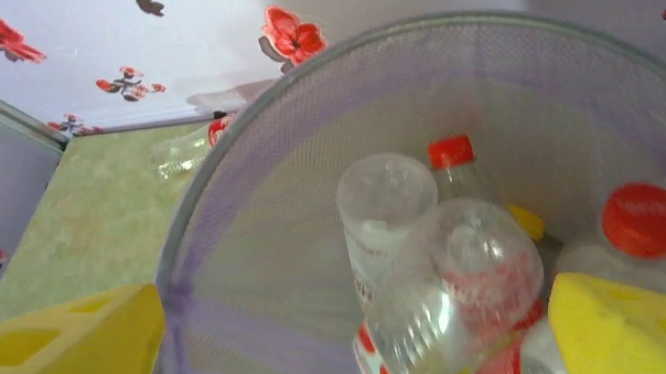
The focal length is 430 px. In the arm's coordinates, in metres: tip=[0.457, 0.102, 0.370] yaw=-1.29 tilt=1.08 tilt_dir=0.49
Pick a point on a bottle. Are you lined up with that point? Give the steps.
Bottle: at (634, 248)
Going straight down, the gripper lands at: (472, 368)
Error right in the picture ≈ 0.079 m
Error up in the picture ≈ 0.036 m
Picture right, in the arm's axes = (cos(yaw), sin(yaw)) = (cos(-1.29), sin(-1.29)) = (0.277, -0.961)
Picture up, in the arm's axes = (-sin(yaw), cos(yaw)) = (0.961, 0.277)
Move = error right × picture right + error up × picture up = 0.079 × (0.277, -0.961) + 0.036 × (0.961, 0.277) = (0.056, -0.066) m
Target = tip + move = (0.457, 0.102) + (0.056, -0.066) = (0.513, 0.036) m
Length of the move = √(0.056² + (-0.066)²) = 0.087 m
Lined up (within 0.02 m)? 0.087 ≥ 0.02, so no
